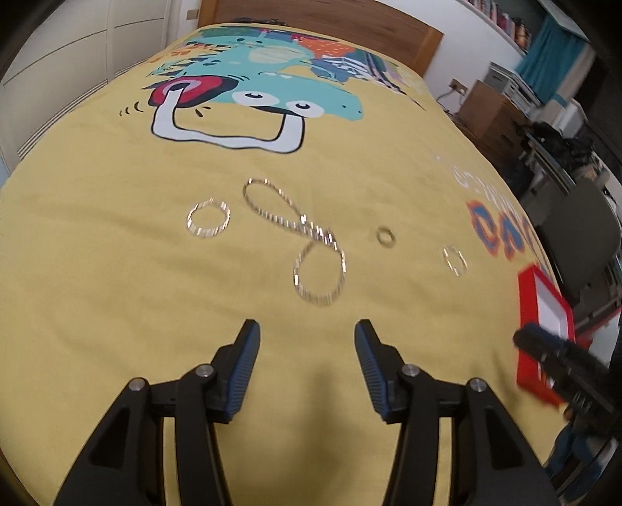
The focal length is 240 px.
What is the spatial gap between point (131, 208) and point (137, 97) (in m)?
0.355

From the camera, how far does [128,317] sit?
0.455 feet

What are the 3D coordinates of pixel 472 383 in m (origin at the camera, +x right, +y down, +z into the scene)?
(0.059, 0.043, 0.062)

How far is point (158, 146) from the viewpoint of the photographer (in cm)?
23.3

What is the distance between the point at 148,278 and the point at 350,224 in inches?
7.46

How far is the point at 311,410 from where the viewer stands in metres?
0.142

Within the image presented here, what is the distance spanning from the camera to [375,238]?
23.1cm

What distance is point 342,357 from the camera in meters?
0.166

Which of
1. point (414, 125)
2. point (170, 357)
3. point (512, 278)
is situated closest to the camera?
point (170, 357)

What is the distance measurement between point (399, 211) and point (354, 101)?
375 mm

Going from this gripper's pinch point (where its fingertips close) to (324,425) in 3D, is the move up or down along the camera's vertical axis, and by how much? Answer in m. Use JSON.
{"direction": "down", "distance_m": 0.079}

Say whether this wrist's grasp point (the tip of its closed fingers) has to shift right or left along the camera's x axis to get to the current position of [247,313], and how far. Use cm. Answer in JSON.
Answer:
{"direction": "left", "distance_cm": 4.3}

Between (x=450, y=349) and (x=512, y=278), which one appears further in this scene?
(x=512, y=278)

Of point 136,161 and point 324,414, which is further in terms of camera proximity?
point 136,161

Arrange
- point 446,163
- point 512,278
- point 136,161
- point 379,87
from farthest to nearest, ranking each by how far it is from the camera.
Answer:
1. point 379,87
2. point 446,163
3. point 512,278
4. point 136,161

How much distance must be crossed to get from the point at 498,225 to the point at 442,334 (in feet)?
0.986

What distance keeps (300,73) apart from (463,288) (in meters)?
0.657

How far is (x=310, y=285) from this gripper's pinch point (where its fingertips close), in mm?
61

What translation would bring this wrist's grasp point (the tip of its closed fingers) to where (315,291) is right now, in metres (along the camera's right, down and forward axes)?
(0.006, -0.012, 0.057)

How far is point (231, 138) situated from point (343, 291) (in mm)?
232

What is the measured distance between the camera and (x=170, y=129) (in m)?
0.256

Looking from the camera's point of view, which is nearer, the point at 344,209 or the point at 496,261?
the point at 344,209

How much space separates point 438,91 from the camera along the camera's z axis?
1.251m

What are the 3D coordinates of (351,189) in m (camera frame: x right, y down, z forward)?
(0.049, -0.082, 0.260)

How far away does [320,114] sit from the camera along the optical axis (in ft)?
1.152

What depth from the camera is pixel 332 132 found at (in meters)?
0.322

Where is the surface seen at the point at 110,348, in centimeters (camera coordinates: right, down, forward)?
(-14.6, 6.4, 12.3)
